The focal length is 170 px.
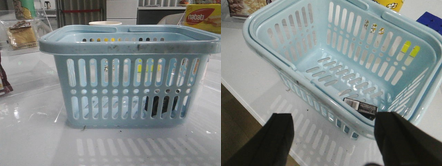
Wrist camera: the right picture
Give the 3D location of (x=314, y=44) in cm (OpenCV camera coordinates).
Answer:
(-4.4, -9.8, 47.9)

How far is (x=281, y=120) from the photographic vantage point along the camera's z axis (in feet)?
0.332

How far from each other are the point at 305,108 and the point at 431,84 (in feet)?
0.890

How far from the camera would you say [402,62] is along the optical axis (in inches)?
14.34

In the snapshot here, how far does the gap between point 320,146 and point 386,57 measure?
244 millimetres

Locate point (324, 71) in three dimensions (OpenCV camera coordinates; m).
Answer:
(-0.016, -0.022, 0.466)

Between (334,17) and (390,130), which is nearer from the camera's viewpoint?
(390,130)

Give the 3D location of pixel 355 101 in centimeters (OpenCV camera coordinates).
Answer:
(5.3, 4.7, 35.5)

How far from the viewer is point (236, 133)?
114.4 centimetres

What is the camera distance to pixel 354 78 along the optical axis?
45.7cm

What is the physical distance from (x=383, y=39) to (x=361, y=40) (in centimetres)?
5.7

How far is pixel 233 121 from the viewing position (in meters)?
1.190

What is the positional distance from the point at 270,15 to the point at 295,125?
23.5 centimetres

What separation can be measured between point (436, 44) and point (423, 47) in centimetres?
2.2

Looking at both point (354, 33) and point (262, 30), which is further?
point (354, 33)

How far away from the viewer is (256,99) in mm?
418

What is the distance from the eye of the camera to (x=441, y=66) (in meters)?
0.263

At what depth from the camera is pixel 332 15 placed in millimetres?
410

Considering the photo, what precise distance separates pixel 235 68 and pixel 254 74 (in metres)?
0.058

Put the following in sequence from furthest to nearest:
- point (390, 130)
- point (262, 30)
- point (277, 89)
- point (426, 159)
point (277, 89) → point (262, 30) → point (390, 130) → point (426, 159)

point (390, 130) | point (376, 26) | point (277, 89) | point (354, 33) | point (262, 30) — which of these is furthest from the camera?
point (277, 89)

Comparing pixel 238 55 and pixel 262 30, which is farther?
pixel 238 55

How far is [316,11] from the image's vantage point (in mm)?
405
